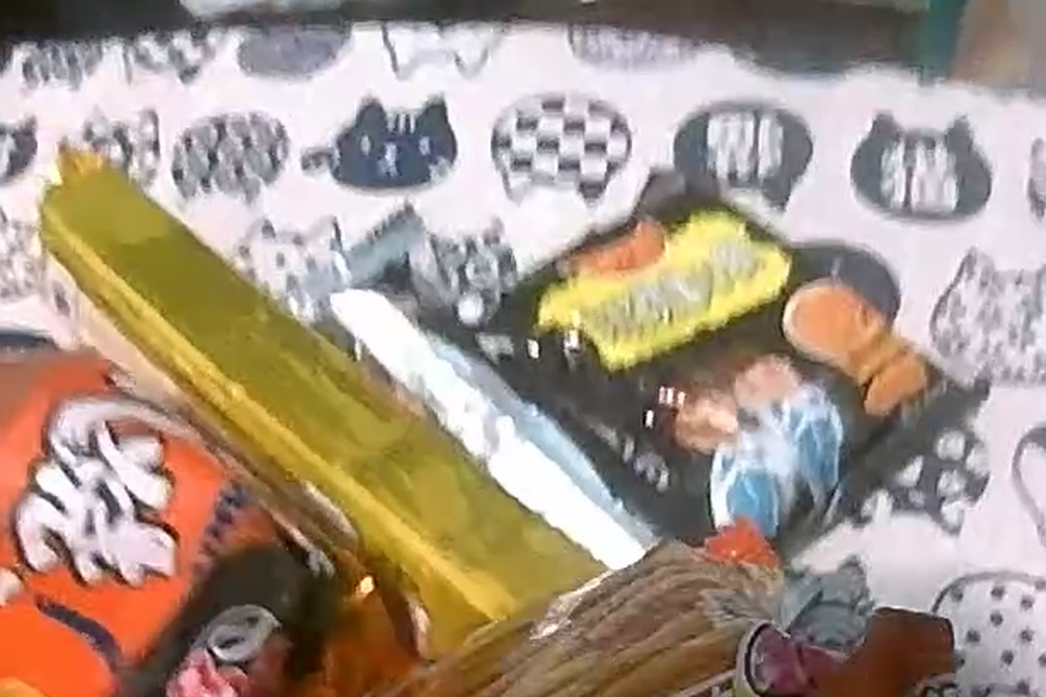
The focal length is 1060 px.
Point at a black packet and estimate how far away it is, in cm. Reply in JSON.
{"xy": [735, 372], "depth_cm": 22.2}
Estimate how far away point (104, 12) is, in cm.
44.1
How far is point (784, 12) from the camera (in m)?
0.428
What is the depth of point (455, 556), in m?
0.211
